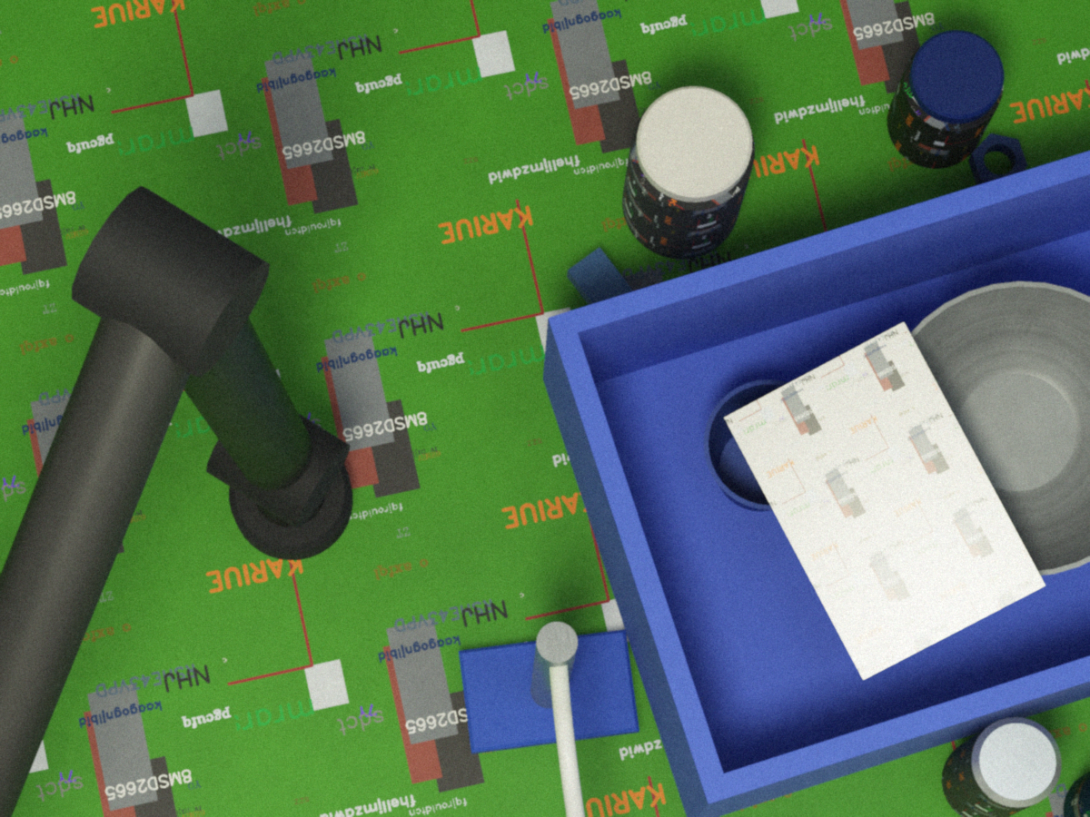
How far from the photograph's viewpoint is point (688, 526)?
6.634ft

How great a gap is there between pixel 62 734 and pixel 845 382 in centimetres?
53.8

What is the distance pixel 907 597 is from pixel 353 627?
35.9cm

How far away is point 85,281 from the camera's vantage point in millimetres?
1351

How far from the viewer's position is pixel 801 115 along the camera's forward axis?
2.082 meters

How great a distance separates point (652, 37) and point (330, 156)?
226 mm

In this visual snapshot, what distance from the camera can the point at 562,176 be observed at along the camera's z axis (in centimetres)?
207.0

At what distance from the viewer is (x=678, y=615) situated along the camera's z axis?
201.0 centimetres

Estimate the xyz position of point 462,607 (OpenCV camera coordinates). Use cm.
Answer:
(-5.2, 12.6, 201.2)

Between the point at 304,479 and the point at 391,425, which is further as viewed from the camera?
the point at 391,425

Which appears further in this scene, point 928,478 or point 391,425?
point 391,425

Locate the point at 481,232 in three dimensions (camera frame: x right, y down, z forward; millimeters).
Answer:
(-41, -114, 2062)

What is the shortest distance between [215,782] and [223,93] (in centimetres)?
44.9

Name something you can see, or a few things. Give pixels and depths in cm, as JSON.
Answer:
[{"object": "can", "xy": [1002, 769], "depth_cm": 186.3}, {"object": "bowl", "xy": [1023, 405], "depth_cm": 195.8}]

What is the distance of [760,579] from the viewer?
79.37 inches

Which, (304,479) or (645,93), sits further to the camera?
(645,93)

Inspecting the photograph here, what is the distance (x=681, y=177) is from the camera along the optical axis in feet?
6.299

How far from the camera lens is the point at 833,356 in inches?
80.56
